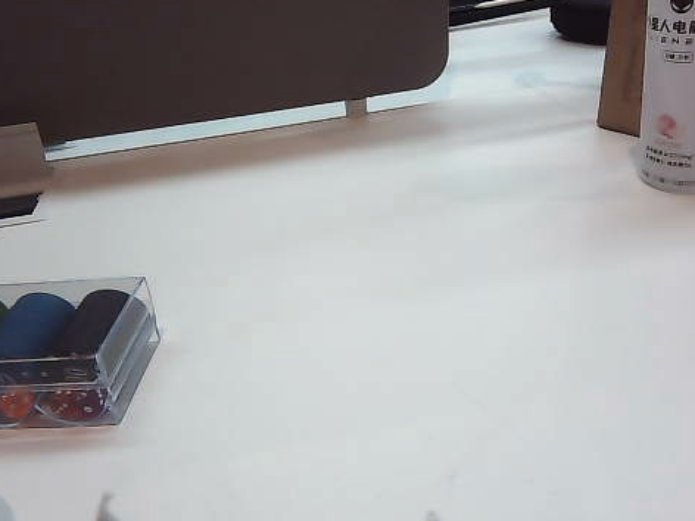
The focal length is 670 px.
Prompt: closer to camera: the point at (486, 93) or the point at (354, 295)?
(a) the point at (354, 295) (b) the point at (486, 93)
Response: a

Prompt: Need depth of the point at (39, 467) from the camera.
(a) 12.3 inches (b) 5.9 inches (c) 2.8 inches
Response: a

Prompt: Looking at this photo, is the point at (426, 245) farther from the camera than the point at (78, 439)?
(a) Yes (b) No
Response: a

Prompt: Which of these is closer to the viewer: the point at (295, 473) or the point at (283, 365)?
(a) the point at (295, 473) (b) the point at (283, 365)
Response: a

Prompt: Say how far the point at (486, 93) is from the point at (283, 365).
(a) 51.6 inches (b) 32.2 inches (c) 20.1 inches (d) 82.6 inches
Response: c

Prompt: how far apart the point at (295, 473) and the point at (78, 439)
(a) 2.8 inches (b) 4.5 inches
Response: b

